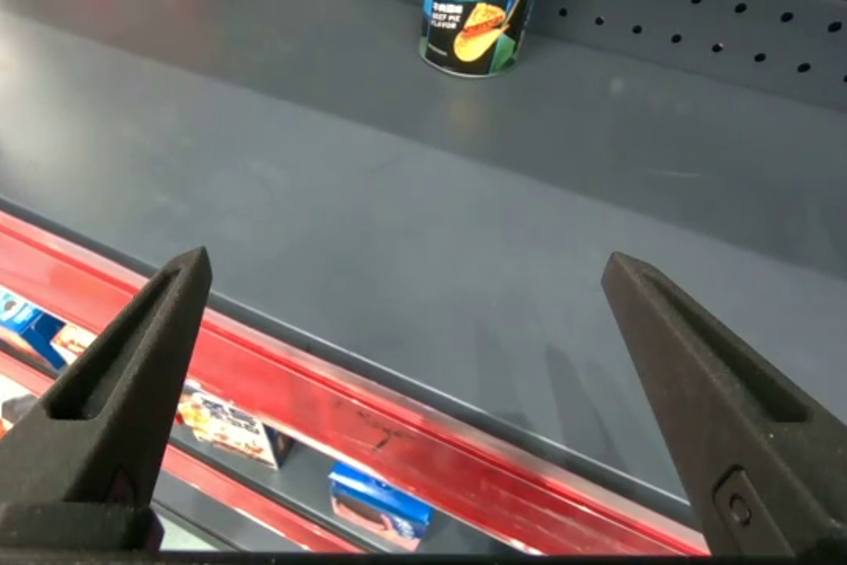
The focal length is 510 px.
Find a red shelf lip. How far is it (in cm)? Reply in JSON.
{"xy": [510, 493], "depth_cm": 19.7}
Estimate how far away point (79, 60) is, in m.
0.354
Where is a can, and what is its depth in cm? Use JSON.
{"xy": [472, 30], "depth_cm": 33.9}
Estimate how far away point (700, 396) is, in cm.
9.0
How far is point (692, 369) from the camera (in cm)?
9.2
